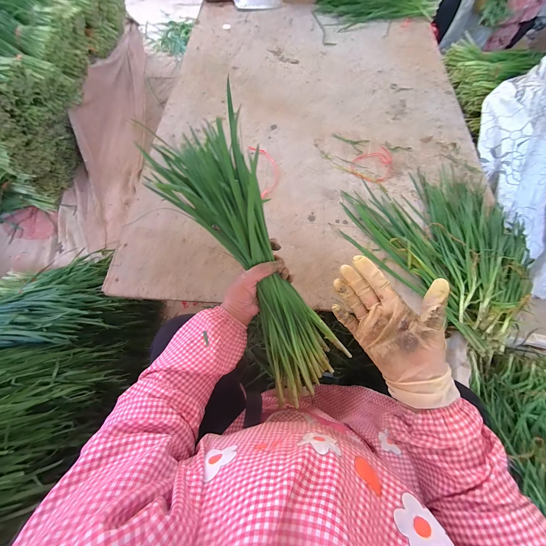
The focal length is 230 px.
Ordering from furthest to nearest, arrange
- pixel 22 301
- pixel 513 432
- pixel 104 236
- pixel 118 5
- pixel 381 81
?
pixel 118 5, pixel 104 236, pixel 381 81, pixel 22 301, pixel 513 432

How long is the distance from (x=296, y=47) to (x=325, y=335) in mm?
984

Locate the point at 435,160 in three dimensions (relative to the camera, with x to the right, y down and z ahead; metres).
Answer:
(0.459, -0.318, 0.654)

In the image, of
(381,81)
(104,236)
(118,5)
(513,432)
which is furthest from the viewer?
(118,5)

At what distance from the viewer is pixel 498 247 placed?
51.3 centimetres

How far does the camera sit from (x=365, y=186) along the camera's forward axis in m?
0.61

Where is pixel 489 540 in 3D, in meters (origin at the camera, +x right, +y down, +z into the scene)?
(0.198, 0.245, 0.212)

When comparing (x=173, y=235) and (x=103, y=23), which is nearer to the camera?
(x=173, y=235)

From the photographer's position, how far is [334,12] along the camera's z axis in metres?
0.89

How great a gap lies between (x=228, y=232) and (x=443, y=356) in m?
0.30

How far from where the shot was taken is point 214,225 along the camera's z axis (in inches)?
12.72

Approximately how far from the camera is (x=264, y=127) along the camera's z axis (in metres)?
0.66

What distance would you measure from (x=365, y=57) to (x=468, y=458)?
3.663ft

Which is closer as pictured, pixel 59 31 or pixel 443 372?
pixel 443 372

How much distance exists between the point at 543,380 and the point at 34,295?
46.88 inches

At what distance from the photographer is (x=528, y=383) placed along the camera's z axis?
49.0 cm

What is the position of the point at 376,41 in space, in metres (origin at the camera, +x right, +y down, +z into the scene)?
(0.382, -0.856, 0.853)

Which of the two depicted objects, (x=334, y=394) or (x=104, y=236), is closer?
(x=334, y=394)

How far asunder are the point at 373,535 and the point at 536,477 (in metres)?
0.51

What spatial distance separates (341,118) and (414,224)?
1.321ft

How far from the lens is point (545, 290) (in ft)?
2.95

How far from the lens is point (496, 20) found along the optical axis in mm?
832

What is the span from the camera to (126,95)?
1125 millimetres
